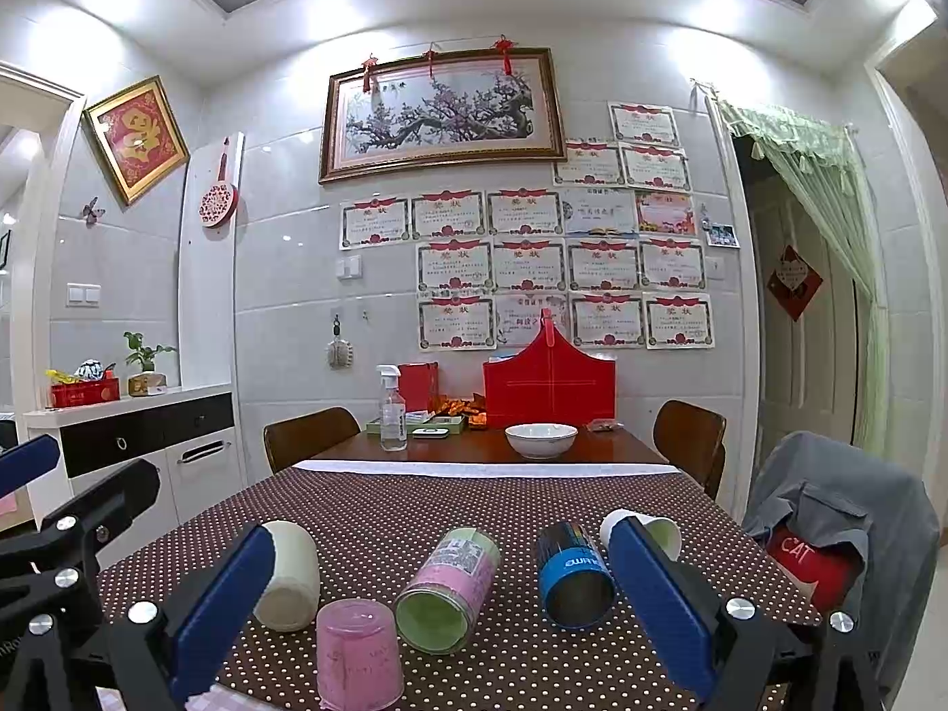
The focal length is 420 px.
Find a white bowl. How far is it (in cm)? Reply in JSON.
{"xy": [535, 440], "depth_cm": 89.3}
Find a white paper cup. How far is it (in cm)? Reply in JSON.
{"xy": [286, 605], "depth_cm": 32.6}
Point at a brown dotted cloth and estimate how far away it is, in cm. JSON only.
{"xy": [535, 685], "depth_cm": 26.5}
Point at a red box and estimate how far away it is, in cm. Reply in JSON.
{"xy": [418, 385], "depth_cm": 138.9}
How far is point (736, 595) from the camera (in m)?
0.322
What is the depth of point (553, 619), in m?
0.331
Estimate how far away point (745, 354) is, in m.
1.283
